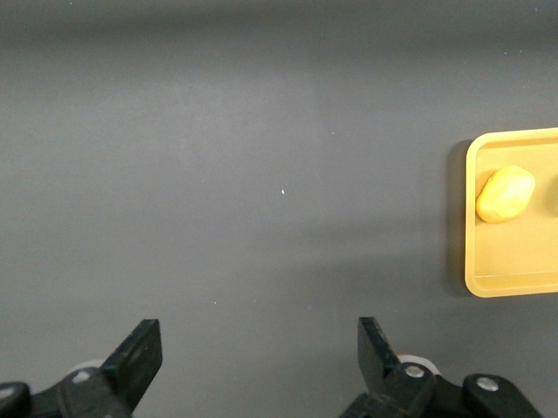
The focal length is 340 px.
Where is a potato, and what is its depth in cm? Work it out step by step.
Position in the image: (505, 194)
Opposite edges: (489, 223), (522, 168)
Span in the image = sqrt((522 - 489)^2 + (223 - 168)^2) = 64 px
Physical span: about 9.2 cm
Depth = focal length * physical span / span in the image = 340 * 9.2 / 64 = 48.9 cm
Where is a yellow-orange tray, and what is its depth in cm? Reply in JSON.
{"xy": [497, 252], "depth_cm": 55.9}
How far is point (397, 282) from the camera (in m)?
0.568
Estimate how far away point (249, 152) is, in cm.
53.1
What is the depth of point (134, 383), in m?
0.124
